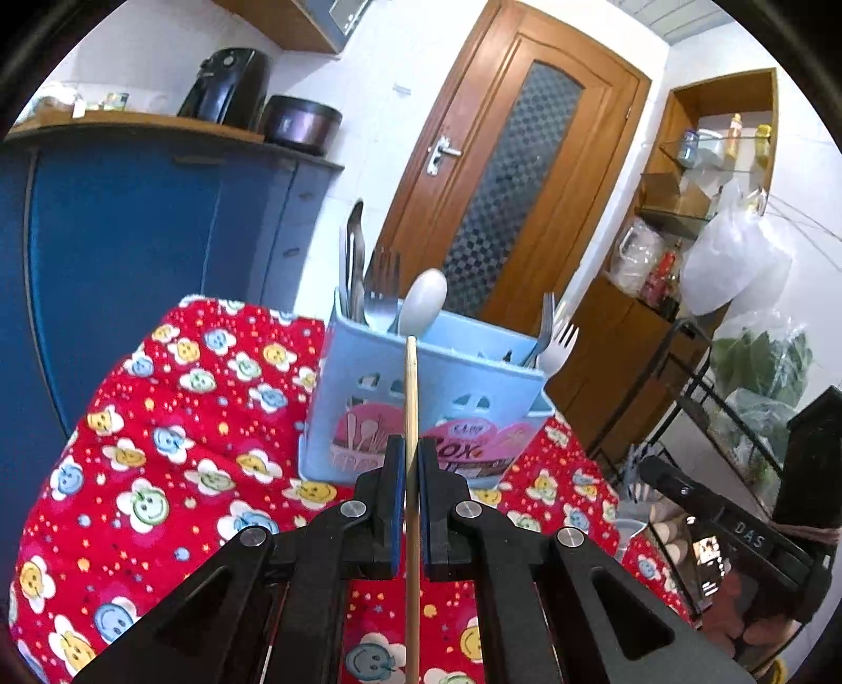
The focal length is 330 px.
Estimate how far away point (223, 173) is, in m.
0.528
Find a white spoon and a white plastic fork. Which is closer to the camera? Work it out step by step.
White spoon: at (427, 305), depth ≈ 22.9 cm
White plastic fork: at (561, 342), depth ≈ 26.7 cm
Depths: 22.9 < 26.7
Answer: white spoon
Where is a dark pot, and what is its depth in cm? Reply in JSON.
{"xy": [300, 124], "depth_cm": 85.9}
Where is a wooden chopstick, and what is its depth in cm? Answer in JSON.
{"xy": [412, 379], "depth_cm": 14.3}
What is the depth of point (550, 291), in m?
1.381
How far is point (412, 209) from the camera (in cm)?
125.3
